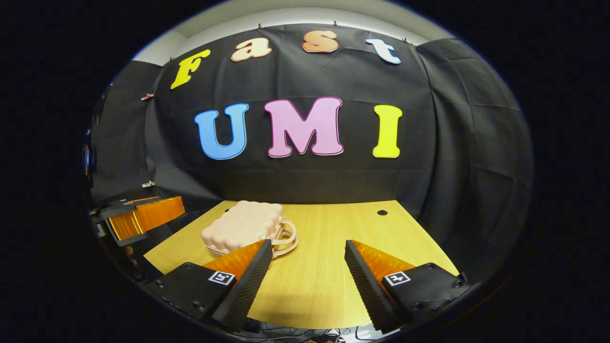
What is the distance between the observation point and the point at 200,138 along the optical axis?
64.9 cm

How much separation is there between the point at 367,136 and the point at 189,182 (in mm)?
1037

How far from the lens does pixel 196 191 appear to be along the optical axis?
0.759 metres

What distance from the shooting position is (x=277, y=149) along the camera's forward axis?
27.64 inches

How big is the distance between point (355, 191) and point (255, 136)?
59.6 cm

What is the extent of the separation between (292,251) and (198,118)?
0.841m

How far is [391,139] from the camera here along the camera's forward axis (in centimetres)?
66.2

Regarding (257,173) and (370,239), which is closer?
(370,239)

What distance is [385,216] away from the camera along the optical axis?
65.1 centimetres

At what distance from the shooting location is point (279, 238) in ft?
1.718

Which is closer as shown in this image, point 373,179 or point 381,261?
point 381,261

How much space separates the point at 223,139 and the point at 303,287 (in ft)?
2.546

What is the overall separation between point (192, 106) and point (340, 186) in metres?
0.952

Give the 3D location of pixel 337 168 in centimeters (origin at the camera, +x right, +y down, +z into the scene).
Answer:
(15.4, -4.0, 73.3)

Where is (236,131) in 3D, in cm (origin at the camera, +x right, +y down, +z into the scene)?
(-33.4, -24.6, 65.7)

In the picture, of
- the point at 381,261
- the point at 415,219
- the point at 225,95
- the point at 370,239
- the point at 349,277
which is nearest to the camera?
the point at 381,261

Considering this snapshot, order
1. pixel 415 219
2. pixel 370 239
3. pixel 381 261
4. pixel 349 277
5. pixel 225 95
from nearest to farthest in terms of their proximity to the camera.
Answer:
1. pixel 381 261
2. pixel 349 277
3. pixel 370 239
4. pixel 225 95
5. pixel 415 219

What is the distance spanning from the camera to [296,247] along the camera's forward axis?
1.680 ft

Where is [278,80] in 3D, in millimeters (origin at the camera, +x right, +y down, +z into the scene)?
(-130, -508, 580)

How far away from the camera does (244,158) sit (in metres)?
0.723

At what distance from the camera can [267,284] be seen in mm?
334

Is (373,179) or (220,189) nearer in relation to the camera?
(373,179)

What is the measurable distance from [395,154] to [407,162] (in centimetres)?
10.0
